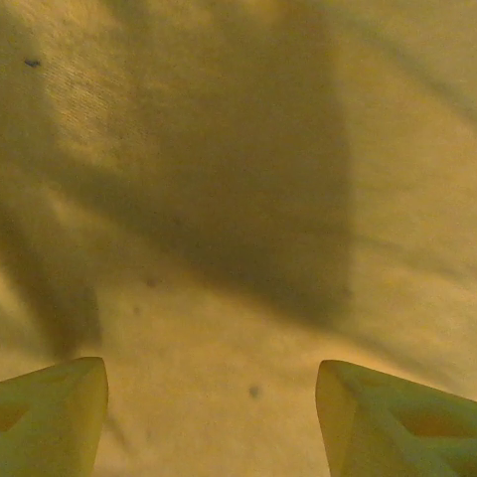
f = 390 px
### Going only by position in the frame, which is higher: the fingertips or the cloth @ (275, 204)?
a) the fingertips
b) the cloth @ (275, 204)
b

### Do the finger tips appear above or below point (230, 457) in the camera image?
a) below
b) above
b

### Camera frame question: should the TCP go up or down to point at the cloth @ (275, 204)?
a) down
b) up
b

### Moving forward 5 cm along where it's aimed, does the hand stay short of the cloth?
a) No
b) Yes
a

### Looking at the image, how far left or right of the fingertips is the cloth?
right by 1.6 cm

